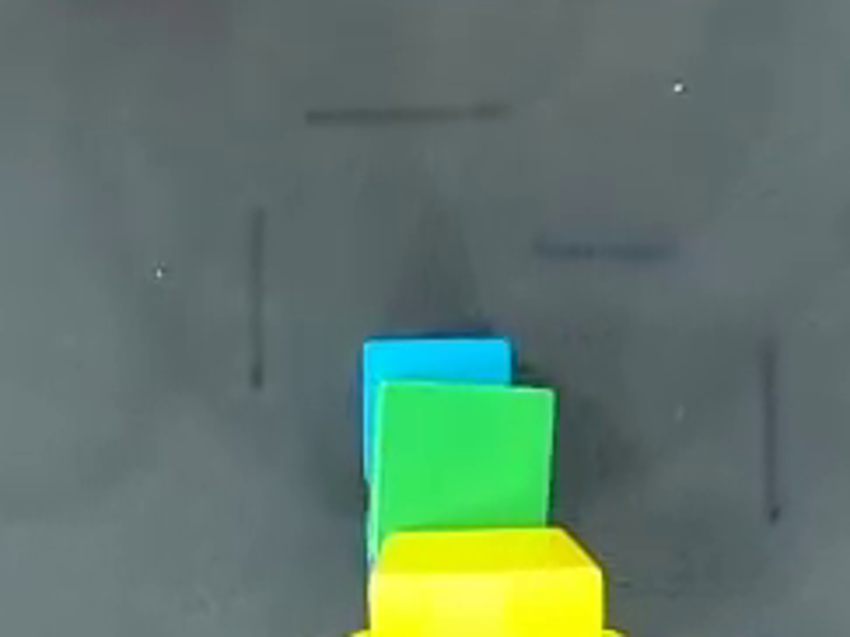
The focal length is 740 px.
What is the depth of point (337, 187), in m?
0.173
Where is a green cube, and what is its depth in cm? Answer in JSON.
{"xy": [463, 449], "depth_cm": 11.9}
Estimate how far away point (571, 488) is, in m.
0.176
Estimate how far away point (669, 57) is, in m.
0.181
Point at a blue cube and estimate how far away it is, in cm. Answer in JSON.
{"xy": [477, 362], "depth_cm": 14.5}
